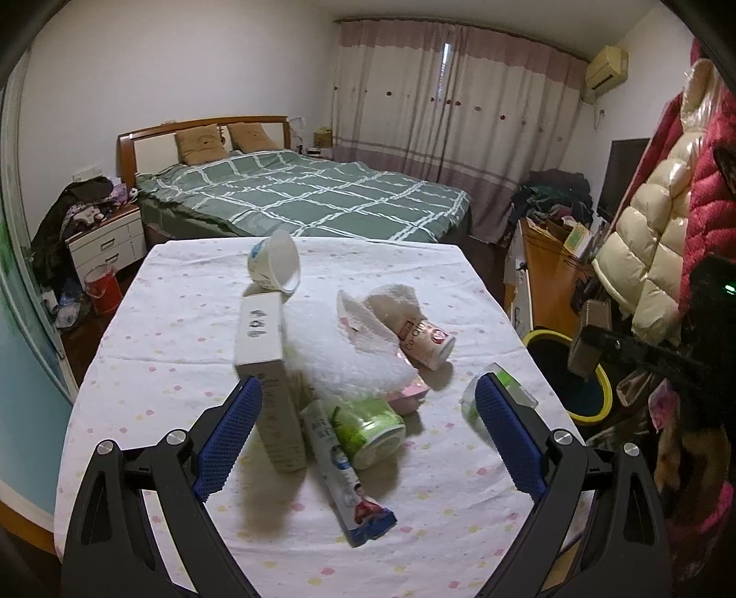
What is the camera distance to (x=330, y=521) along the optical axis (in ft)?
0.562

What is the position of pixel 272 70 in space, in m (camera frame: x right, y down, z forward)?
(-0.973, -2.455, 2.103)

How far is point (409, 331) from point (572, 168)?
317.8cm

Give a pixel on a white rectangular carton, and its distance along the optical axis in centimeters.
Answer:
[269, 368], 15.7 centimeters

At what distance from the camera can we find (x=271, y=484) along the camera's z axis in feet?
0.622

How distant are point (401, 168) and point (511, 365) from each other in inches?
123.32

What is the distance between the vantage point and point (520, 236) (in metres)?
1.670

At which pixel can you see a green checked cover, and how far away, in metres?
(313, 193), 1.516 metres

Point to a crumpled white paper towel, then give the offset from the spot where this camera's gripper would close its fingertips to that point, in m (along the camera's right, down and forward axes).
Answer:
[391,304], offset (0.029, -0.033, 0.170)

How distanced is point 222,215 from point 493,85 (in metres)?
2.914

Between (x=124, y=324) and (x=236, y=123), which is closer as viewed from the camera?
(x=124, y=324)

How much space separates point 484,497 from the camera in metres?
0.196

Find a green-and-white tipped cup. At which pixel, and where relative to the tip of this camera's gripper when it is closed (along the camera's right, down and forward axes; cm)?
(370, 426), offset (0.5, 5.6, 6.4)

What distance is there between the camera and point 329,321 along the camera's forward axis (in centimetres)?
27.6

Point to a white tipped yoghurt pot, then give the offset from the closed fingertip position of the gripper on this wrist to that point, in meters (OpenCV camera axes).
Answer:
(274, 267), offset (-0.123, -0.083, 0.239)

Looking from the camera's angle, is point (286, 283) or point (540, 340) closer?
point (286, 283)

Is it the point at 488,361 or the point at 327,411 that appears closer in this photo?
the point at 327,411

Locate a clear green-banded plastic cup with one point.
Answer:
[507,379]

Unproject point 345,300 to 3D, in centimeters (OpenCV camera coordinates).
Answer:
(-2.0, -0.3, 29.1)

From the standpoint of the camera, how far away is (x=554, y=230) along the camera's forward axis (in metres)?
1.652

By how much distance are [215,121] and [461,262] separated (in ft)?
8.386

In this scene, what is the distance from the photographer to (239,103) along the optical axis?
6.667 ft

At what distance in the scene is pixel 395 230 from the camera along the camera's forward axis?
1.108 meters
